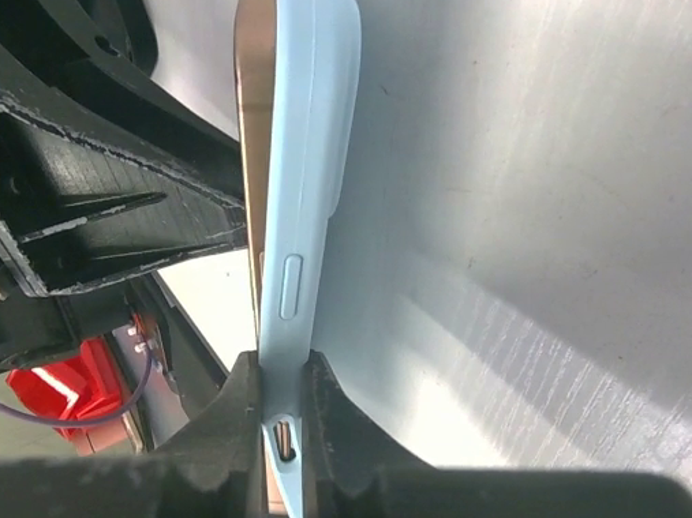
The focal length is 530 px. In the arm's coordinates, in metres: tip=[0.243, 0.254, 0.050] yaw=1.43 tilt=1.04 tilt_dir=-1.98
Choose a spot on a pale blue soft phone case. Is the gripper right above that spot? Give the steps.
Pale blue soft phone case: at (309, 130)
Where the gripper would land: (395, 315)
Error right in the image ≈ 0.008 m, after correcting for the viewing angle (in raw pixels, the point is left of the landing spot)
Error up in the image ≈ 0.068 m
Image right, in the arm's axes = (cos(yaw), sin(yaw)) = (cos(1.43), sin(1.43)) = (0.140, 0.990)
Image up, in the arm's axes = (-sin(yaw), cos(yaw)) = (-0.990, 0.140)
Move = error right × image right + error up × image up = 0.008 × (0.140, 0.990) + 0.068 × (-0.990, 0.140) = (-0.066, 0.017) m
Target = tip + move = (0.243, 0.254) + (-0.066, 0.017) = (0.177, 0.271) m
Distance to move = √((-0.066)² + 0.017²) = 0.068 m
Lined up (within 0.02 m)? 0.068 ≥ 0.02, so no
